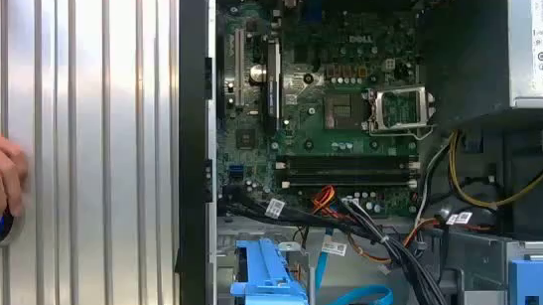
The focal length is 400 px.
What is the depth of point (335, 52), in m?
0.449
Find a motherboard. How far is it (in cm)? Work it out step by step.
Pixel: (305, 77)
Endpoints: (314, 193), (322, 12)
Size in pixels = sqrt((322 - 314)^2 + (193 - 12)^2) = 181 px
Physical size: about 20.5 cm
Depth = focal length * physical size / size in pixels = 400 * 20.5 / 181 = 45.3 cm
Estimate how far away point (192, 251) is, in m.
0.285
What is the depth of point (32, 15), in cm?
46.1
